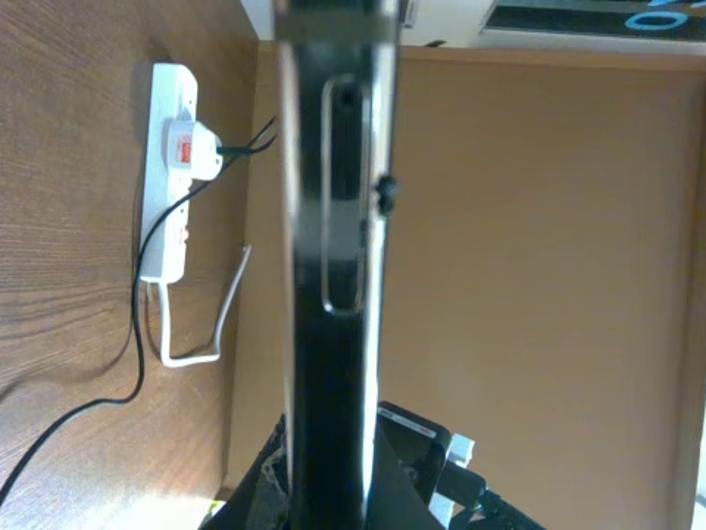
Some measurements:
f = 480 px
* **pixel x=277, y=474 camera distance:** 7 cm
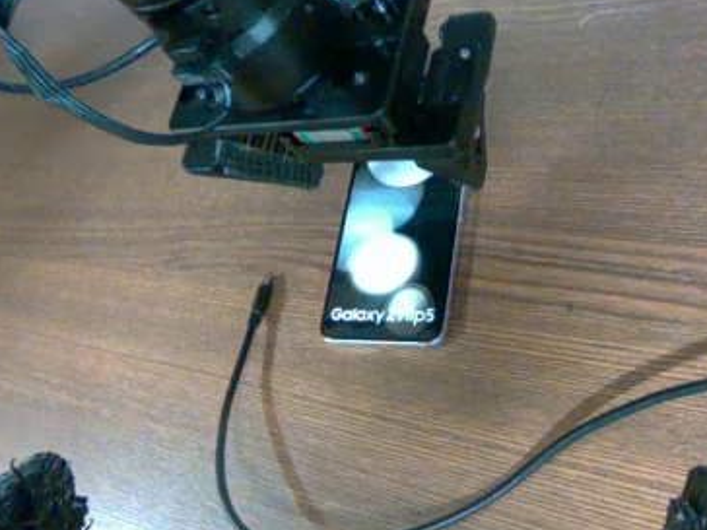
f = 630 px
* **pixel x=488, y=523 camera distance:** 26 cm
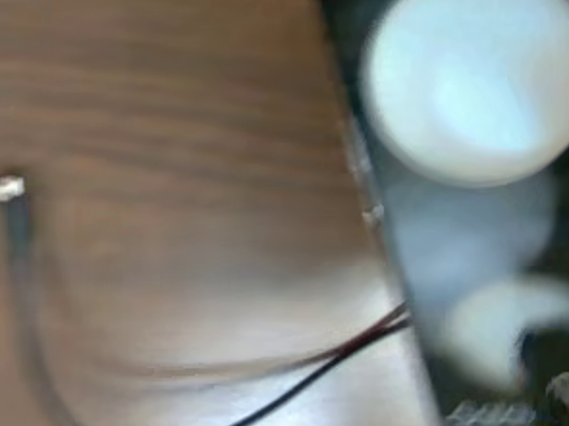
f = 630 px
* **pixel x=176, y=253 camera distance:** 25 cm
